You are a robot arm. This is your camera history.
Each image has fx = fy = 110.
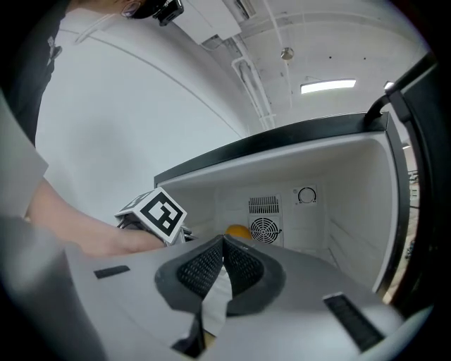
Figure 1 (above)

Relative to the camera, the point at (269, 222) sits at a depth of 266 mm.
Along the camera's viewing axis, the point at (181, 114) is 680 mm out.
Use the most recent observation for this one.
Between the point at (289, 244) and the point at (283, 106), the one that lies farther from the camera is the point at (283, 106).
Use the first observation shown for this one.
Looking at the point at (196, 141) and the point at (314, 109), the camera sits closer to the point at (196, 141).
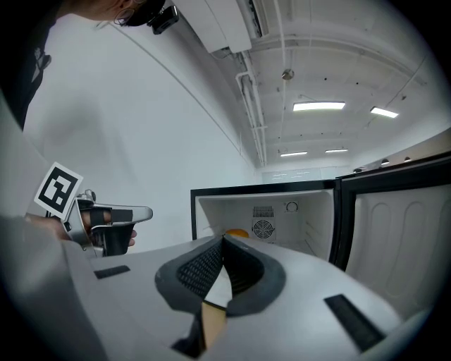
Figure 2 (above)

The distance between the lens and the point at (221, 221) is 437 mm.
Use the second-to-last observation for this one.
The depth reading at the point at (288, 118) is 2714 mm.
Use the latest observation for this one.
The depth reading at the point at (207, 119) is 1035 mm.
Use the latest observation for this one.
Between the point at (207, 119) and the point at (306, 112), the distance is 2959 mm.
